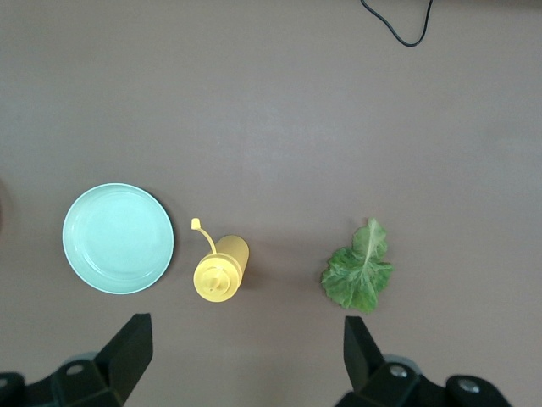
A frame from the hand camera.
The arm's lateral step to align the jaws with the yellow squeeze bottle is 5.7 cm to the left.
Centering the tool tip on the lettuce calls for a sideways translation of 16.3 cm to the right.
